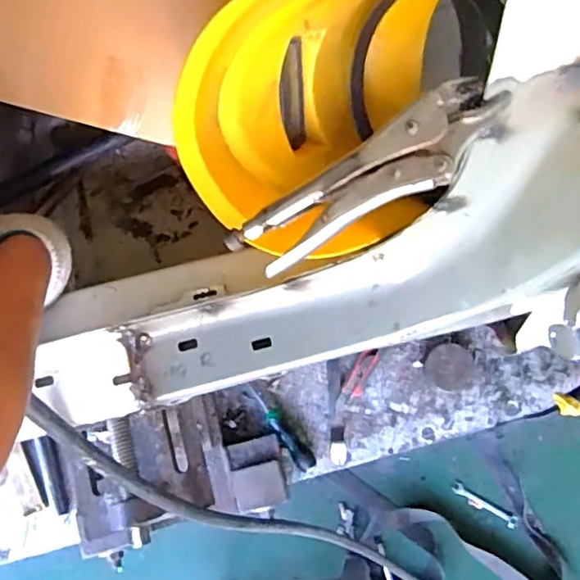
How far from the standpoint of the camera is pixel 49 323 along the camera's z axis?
2.053ft

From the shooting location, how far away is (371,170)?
35.6 cm

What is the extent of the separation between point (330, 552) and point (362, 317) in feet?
3.676

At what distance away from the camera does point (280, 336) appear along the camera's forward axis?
2.047 feet

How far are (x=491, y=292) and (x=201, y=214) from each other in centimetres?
40.0

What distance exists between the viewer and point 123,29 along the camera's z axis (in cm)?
60.6

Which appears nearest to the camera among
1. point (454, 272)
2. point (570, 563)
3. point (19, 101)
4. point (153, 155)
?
point (454, 272)

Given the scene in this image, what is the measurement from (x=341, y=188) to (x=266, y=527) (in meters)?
0.698

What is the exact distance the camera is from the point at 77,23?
60.5 centimetres

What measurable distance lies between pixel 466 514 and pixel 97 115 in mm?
1282

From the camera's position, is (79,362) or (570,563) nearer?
(79,362)

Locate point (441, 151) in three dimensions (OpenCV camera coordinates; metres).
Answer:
(0.084, -0.077, 0.343)

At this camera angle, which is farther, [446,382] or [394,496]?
[394,496]

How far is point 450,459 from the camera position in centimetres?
152.6

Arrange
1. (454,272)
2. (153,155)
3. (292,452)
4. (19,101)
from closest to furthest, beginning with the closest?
(454,272)
(19,101)
(153,155)
(292,452)

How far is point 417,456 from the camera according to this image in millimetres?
1526

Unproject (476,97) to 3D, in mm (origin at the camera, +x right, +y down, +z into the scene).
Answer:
(102, -106, 339)

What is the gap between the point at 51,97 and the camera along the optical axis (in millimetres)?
621

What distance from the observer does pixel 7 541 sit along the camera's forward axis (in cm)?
107.0

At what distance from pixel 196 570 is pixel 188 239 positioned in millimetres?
1097

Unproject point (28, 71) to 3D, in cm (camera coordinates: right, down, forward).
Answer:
(-26.0, -21.6, 61.1)

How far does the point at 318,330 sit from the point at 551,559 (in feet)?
3.884
